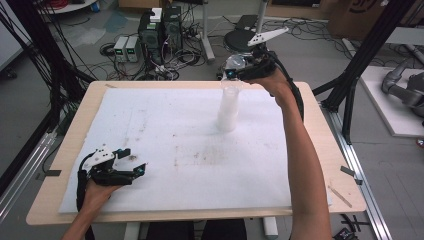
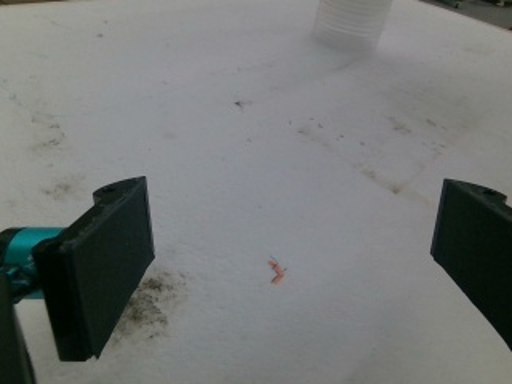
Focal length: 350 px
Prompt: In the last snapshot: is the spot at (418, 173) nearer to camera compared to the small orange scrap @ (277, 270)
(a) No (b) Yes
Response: (a)

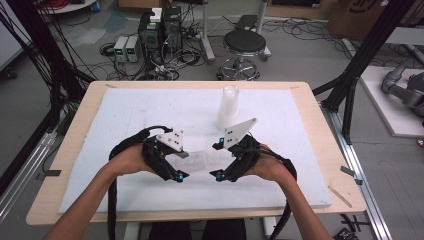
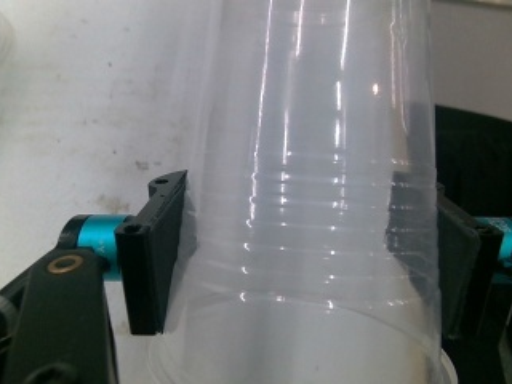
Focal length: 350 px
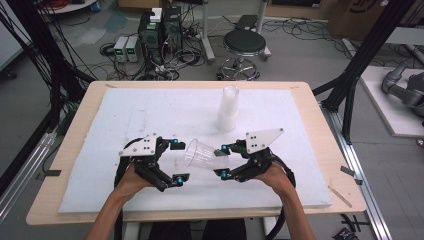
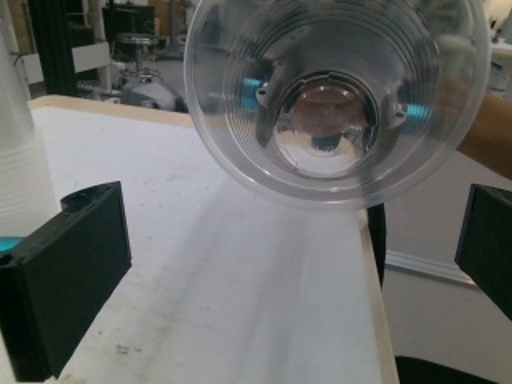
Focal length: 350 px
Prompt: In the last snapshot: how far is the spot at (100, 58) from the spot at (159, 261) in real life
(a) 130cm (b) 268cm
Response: (b)

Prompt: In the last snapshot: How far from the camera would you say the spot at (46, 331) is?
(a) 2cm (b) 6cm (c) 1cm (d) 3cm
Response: (b)

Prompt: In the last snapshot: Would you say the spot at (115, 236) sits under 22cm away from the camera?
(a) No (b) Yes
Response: (b)

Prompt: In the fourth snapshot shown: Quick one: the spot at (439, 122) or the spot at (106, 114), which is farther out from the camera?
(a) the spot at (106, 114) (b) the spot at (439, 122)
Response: (b)

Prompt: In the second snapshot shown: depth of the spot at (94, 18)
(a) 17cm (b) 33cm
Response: (b)

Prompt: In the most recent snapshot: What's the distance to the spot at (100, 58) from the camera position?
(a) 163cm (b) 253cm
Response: (b)

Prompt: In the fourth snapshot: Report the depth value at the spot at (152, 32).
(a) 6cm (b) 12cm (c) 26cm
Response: (c)

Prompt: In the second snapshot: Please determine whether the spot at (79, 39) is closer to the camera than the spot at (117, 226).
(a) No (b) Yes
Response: (a)

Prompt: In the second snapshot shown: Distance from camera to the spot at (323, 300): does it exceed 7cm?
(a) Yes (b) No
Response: (a)

